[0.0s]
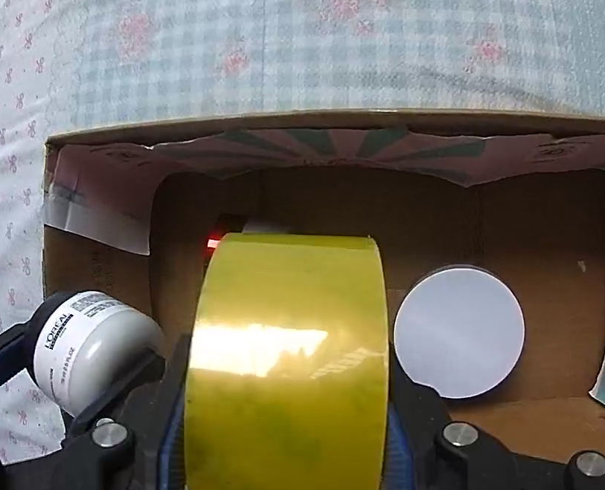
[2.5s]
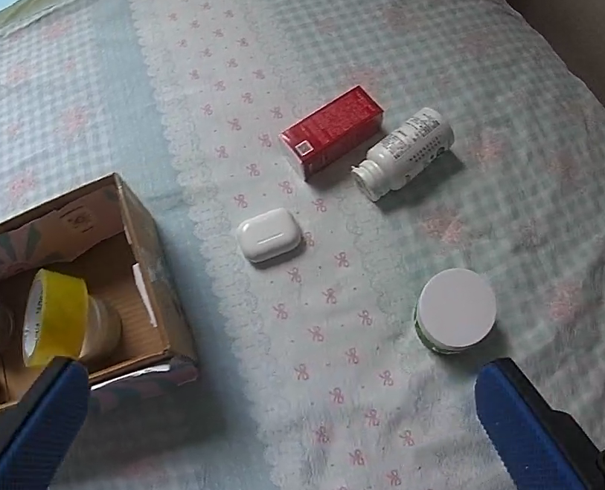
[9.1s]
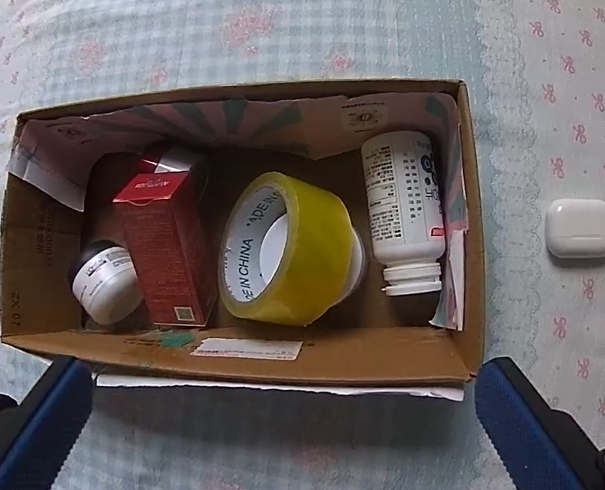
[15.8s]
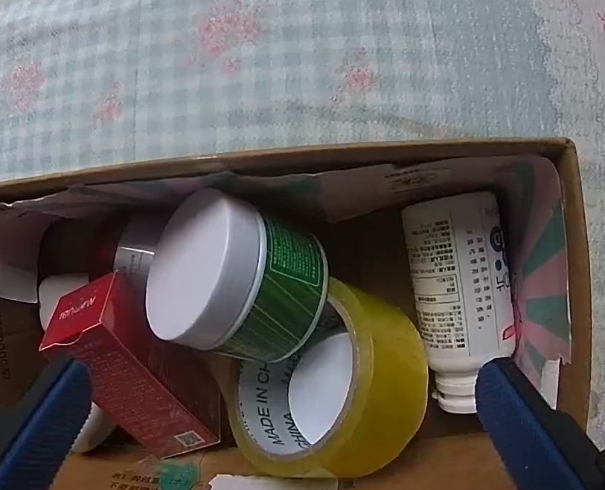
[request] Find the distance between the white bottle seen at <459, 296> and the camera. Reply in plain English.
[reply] It's 199 millimeters away.
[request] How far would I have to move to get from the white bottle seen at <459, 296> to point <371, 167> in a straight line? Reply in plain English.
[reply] The distance is about 79 millimeters.
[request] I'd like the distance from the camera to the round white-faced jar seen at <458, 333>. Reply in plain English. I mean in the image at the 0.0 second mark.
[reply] About 218 millimeters from the camera.
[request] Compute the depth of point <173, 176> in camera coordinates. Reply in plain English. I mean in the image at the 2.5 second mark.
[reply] 477 millimeters from the camera.
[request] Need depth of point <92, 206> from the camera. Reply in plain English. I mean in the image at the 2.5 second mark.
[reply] About 395 millimeters from the camera.
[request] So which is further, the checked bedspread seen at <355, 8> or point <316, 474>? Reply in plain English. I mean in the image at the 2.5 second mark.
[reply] The checked bedspread seen at <355, 8>, by depth.
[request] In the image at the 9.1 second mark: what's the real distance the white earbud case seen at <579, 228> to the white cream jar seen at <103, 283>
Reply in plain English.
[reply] I get 349 millimeters.
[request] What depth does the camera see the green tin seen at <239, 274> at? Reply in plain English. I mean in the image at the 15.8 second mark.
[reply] The camera is 171 millimeters from the green tin seen at <239, 274>.
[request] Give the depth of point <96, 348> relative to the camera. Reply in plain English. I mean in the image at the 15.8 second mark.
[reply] Close to 187 millimeters.
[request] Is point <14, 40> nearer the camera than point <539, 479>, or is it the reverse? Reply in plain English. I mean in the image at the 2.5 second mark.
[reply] Looks like point <539, 479>.
